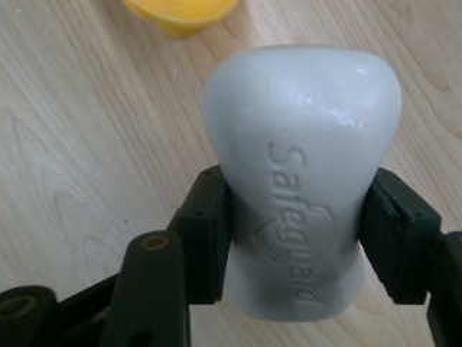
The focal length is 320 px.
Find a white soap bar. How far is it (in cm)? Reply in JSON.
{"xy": [302, 103], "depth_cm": 7.1}
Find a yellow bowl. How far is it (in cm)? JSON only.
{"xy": [181, 18], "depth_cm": 13.2}
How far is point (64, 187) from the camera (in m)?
0.175
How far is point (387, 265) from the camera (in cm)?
7.8
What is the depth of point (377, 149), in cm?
7.9
